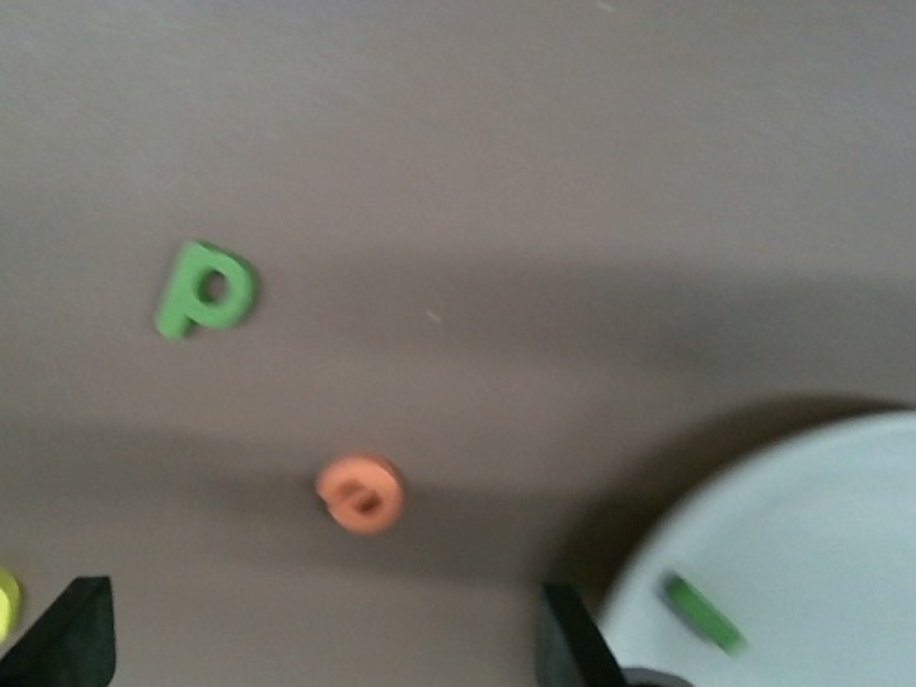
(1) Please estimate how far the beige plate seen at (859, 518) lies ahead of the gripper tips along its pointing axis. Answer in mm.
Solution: Around 74 mm to go.
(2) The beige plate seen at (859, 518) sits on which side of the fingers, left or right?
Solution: Easy: right.
